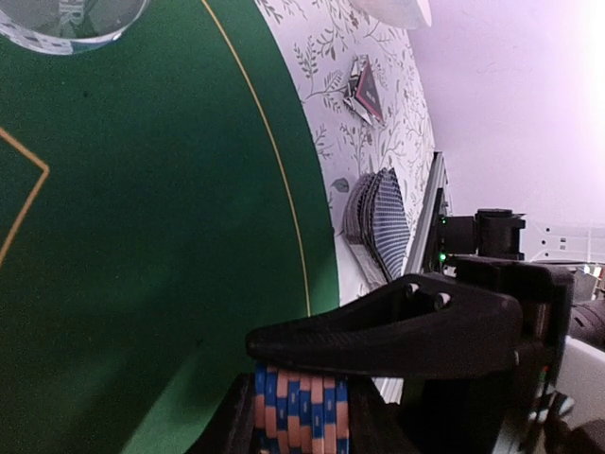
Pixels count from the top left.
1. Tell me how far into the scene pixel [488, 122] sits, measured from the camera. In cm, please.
around 53.5 cm
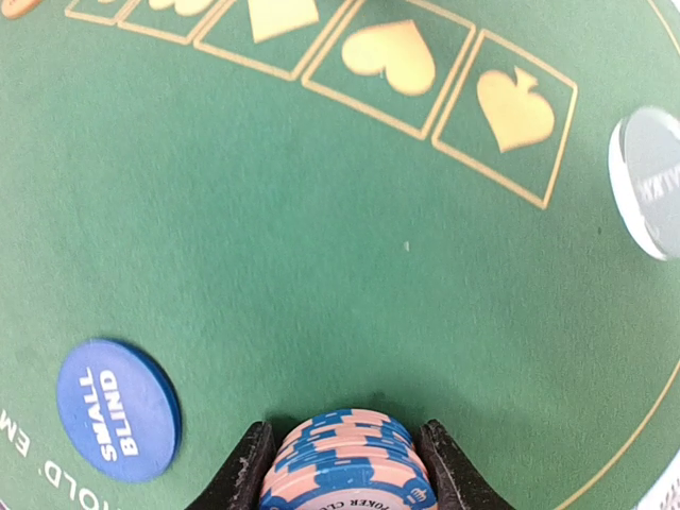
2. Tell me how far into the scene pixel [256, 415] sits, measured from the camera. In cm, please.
around 9.2 cm
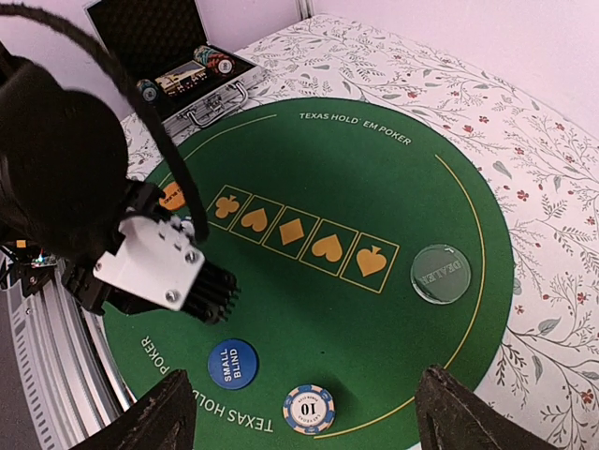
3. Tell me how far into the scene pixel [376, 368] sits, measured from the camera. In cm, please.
around 25.3 cm
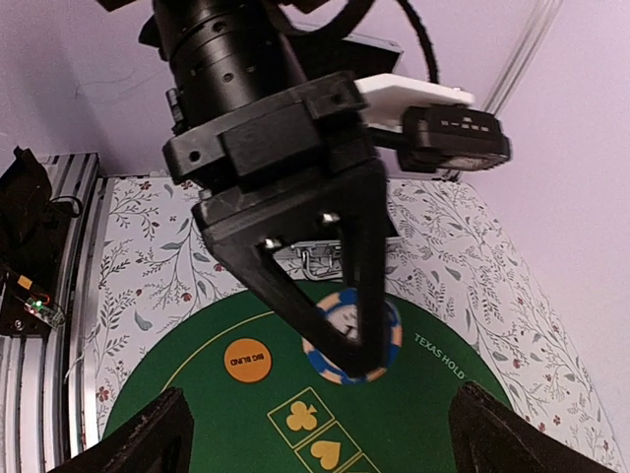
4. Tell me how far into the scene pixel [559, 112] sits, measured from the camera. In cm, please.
around 46.6 cm
